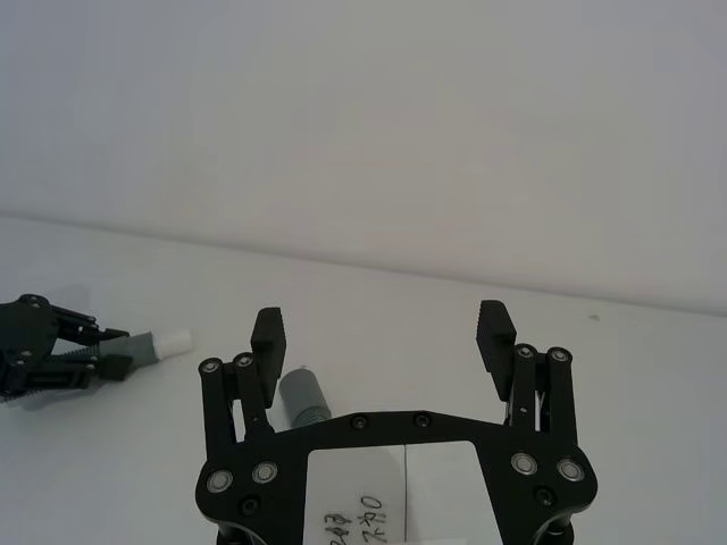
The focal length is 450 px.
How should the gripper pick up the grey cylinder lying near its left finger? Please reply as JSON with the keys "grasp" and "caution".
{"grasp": "close the two fingers across the sides of the cylinder's body", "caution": "grip gently and steadily so it does not roll away"}
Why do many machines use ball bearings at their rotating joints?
Ball bearings reduce friction and wear so that the parts can turn smoothly.
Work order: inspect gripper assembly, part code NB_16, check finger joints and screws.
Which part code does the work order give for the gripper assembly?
NB_16
The surface at (159, 513) nearer to the lens than the surface at (676, 203)? (Y/N)
Y
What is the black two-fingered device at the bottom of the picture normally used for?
It is a gripper, used for grasping, holding and moving objects.
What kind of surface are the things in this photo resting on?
They are resting on a plain, smooth white surface in front of a pale wall.
